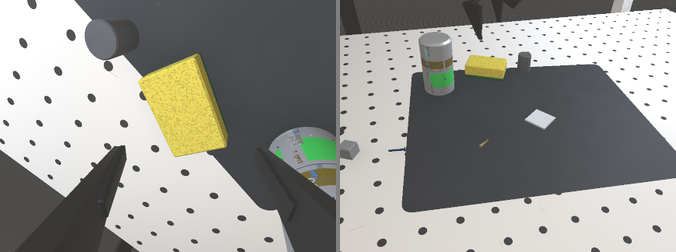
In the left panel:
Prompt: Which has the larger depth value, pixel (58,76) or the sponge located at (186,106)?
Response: pixel (58,76)

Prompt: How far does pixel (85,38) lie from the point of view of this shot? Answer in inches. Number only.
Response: 6.9

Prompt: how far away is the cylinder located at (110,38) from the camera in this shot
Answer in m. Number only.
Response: 0.169

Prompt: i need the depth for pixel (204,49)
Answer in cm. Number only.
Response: 19.4

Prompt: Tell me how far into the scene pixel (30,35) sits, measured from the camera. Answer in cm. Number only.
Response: 24.5

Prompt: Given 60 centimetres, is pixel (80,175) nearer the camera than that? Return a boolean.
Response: true

